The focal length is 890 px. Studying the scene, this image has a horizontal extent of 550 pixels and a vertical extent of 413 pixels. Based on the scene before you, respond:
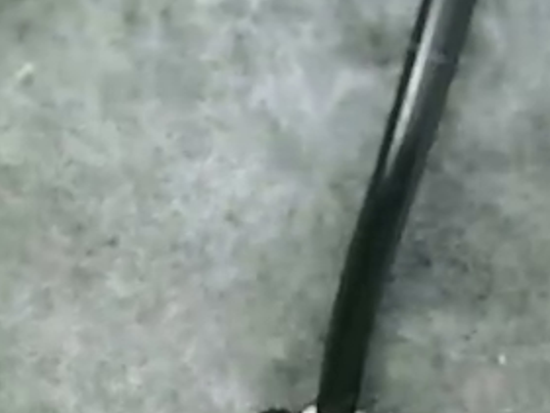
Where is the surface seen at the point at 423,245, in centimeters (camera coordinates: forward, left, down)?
(12.3, -2.1, 0.5)

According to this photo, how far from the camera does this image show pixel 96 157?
0.412 feet

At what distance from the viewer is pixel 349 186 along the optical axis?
0.12 m

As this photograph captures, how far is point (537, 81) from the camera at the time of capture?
117 mm

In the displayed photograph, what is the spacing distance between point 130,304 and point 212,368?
0.01m

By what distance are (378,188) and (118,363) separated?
0.05 meters

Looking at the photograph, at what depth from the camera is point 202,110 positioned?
0.12m

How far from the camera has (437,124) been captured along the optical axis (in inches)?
4.50

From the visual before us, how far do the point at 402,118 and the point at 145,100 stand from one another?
0.04m

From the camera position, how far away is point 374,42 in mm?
118

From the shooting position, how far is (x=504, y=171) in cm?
12.0

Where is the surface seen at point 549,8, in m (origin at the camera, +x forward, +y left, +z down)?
(0.115, -0.035, -0.025)

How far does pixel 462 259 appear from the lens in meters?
0.12

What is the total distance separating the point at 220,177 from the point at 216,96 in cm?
1.1

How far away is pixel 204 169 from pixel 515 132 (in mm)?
43

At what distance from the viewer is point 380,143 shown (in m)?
0.12

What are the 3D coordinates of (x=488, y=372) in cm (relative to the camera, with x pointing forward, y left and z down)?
(12.6, -3.1, 2.4)

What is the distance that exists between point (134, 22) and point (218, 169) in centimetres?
2.2
